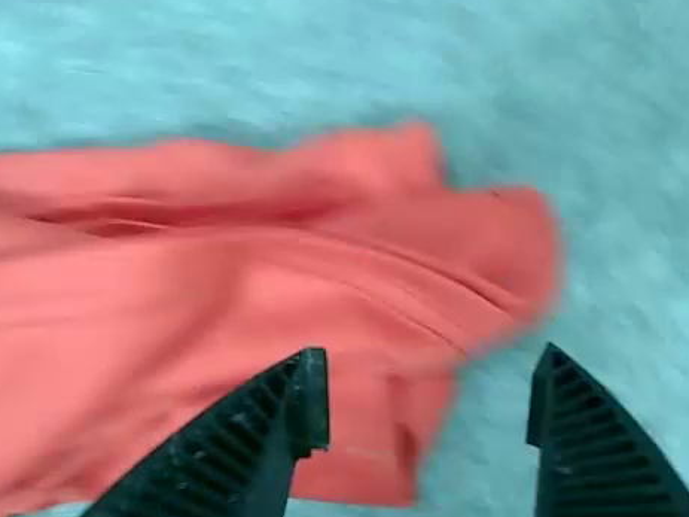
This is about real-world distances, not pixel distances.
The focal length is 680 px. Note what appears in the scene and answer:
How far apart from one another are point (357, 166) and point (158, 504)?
5.71 inches

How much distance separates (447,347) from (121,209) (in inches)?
4.55

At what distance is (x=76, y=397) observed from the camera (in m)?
0.22

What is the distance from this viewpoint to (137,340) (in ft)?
0.71

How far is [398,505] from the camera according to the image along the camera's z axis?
0.811 ft

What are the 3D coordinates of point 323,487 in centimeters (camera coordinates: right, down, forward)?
(-0.7, 8.2, 24.2)

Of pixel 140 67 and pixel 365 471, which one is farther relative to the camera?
pixel 365 471

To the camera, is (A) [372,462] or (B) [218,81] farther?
(A) [372,462]

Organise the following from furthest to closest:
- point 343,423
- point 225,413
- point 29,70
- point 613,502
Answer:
point 343,423 > point 29,70 > point 225,413 > point 613,502

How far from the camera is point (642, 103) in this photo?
0.734 ft

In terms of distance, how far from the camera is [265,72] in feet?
0.68

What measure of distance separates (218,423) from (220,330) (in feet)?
0.39

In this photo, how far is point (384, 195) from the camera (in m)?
0.22

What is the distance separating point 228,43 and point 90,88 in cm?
4.3

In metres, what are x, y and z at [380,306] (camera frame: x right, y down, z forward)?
(0.012, 0.016, 0.225)

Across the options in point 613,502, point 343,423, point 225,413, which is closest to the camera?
point 613,502

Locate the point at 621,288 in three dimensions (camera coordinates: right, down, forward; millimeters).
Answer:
(98, 11, 238)

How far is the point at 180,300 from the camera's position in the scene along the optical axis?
21.6 cm

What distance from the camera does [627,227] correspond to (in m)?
0.23

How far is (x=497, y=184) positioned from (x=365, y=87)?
2.15 inches

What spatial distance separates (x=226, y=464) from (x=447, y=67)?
0.507 feet

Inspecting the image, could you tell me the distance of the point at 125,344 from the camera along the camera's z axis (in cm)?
21.7

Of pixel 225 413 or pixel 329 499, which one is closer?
pixel 225 413
